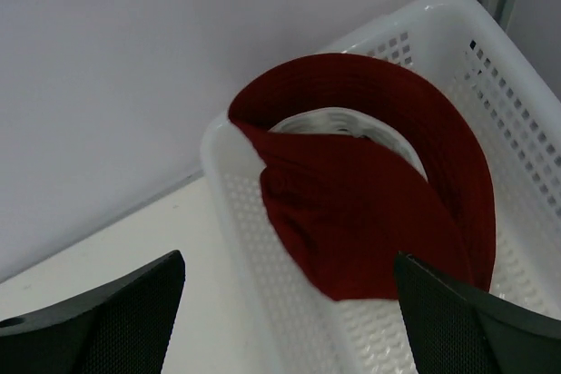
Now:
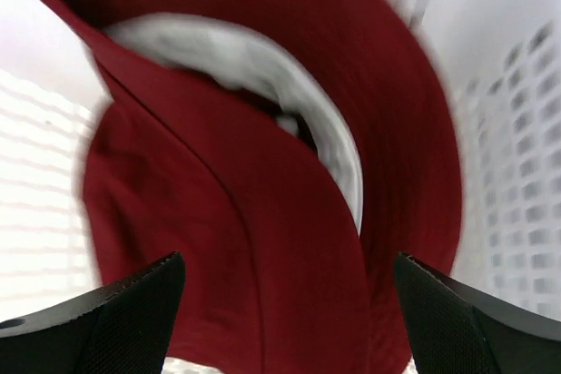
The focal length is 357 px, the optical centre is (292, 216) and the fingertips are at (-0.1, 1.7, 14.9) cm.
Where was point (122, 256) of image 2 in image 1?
[304, 246]
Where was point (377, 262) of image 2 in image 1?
[446, 196]
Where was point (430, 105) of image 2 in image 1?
[436, 105]
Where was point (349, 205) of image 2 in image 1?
[416, 169]
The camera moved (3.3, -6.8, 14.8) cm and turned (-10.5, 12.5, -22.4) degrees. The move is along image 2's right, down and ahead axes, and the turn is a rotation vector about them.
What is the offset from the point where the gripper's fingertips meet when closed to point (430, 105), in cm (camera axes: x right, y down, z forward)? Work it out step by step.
In image 1: (436, 105)
Lens distortion: small
With the camera's turn undone = (436, 105) rotated by (10.5, -12.5, 22.4) degrees = (402, 91)
Parallax in x = 402 - 430 = -28 px
Pixels from centre = 402 - 292 = 110 px
Depth = (focal length * move right - pixels from centre * move ahead) / parallax = (357 * 3.3 - 110 * 14.8) / (-28) = (1178.1 - 1628) / (-28) = -449.9 / (-28) = 16.1 cm
Right of the camera = (x - centre x) * depth / focal length = (430 - 292) * 16.1 / 357 = 6.2 cm
Down from the camera = (y - centre y) * depth / focal length = (105 - 216) * 16.1 / 357 = -5.0 cm
Offset = (right, down, depth) - fingertips = (6.2, -5.0, 16.1) - (-0.1, 1.7, 14.9) = (6.3, -6.7, 1.2) cm
If I closed now, would that point be between the fingertips? no
